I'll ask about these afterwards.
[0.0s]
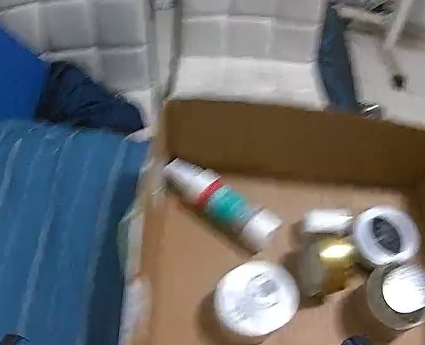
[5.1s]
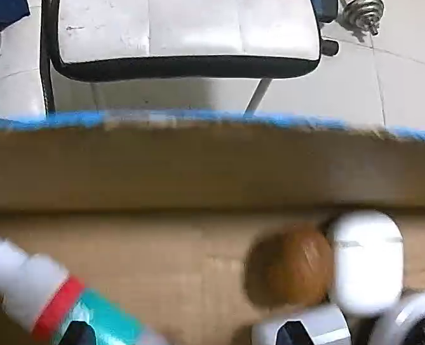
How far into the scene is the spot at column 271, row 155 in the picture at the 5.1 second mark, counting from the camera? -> 11.3 cm.
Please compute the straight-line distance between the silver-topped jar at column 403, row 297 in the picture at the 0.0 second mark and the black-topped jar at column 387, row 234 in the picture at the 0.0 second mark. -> 8.5 cm.
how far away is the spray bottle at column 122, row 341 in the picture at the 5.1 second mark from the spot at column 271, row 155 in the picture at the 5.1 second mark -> 9.5 cm.
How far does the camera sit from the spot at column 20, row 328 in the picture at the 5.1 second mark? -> 16.1 cm.
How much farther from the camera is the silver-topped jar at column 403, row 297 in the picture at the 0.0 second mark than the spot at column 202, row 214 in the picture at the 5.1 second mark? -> 12.3 cm.
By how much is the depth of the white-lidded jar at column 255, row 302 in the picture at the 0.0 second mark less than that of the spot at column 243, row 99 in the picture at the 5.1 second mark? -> 66.1 cm.
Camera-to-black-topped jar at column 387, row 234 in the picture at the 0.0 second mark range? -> 38.2 cm.
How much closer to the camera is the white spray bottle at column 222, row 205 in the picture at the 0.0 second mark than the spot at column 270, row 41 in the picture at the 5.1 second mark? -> 19.3 cm.
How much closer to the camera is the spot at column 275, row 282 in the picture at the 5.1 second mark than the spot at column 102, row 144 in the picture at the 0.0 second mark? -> 27.6 cm.
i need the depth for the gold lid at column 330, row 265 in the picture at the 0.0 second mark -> 32.8 cm.
